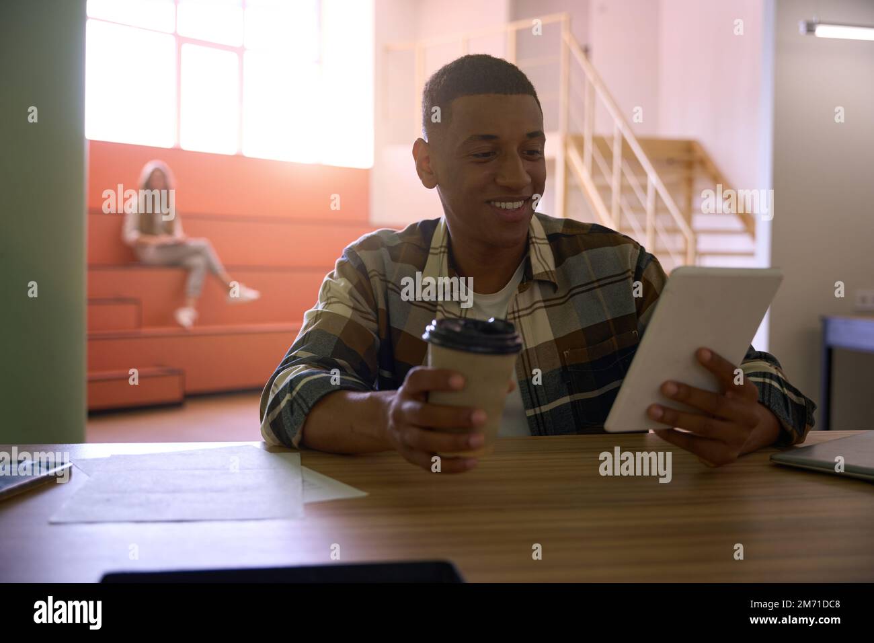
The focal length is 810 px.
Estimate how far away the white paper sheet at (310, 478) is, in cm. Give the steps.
Edge pixels: (74, 453), (364, 491)
True size ≈ 34.2 cm
Size in the image = √((364 - 74)² + (491 - 453)²) = 292 px
Distance = focal length × true size / size in the image = 810 × 34.2 / 292 = 94.9 cm
